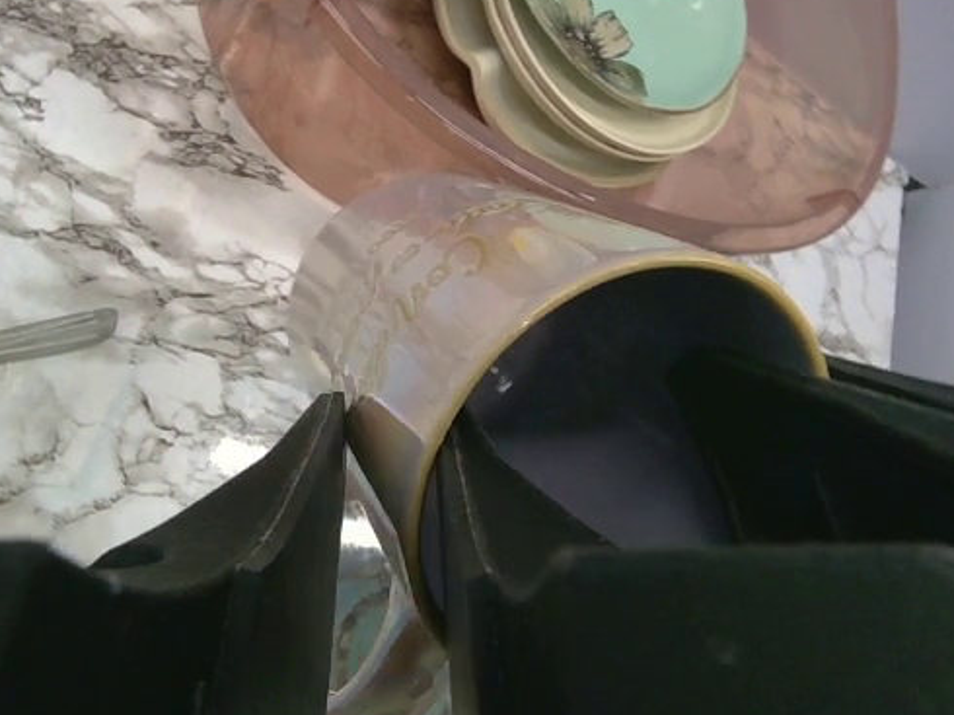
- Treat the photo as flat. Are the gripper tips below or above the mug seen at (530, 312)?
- Below
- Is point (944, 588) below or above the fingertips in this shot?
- Below
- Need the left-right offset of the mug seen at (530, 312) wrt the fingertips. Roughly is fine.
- Right by 22 mm
